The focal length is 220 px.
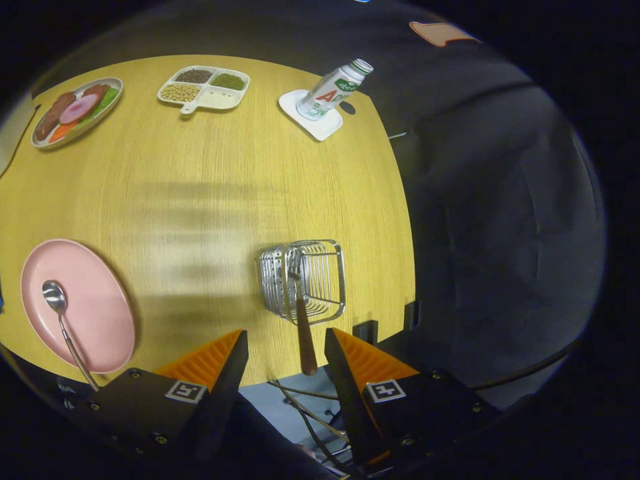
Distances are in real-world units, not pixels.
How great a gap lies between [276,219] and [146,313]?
0.249 meters

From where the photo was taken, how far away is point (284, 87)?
15.82 inches

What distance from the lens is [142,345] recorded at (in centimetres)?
18.4

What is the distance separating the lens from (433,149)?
68.6 cm

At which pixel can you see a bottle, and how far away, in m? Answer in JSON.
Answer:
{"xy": [335, 90], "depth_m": 0.310}

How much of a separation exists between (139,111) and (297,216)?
38.0cm

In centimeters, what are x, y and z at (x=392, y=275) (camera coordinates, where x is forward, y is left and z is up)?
(48.8, -17.1, -9.3)

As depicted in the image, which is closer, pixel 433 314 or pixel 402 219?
pixel 402 219

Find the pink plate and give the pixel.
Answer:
(102,313)

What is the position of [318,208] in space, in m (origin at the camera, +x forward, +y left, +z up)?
(0.382, 0.002, 0.064)

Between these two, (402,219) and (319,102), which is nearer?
(319,102)

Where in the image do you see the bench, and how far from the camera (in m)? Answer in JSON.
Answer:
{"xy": [205, 200], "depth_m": 0.273}

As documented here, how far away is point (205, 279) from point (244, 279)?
0.055 meters

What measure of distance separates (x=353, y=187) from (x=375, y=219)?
0.302 feet

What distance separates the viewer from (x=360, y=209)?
1.463 feet

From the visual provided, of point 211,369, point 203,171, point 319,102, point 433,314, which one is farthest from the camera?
point 433,314

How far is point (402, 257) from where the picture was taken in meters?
0.521

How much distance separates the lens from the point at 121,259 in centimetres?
19.3

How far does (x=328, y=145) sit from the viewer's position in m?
0.428

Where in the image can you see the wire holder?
(309,279)

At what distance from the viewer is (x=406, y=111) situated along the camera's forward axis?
2.146ft

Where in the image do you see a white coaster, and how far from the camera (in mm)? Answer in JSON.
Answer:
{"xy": [321, 129], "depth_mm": 413}

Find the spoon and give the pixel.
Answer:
(55,296)
